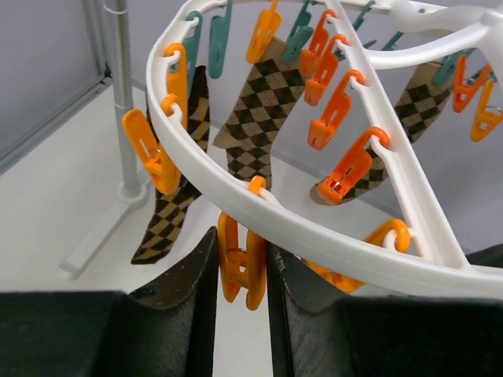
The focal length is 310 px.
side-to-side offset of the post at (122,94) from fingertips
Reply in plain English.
Probably 15.5 cm left.
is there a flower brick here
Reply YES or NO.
NO
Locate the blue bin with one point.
I can't see the blue bin here.
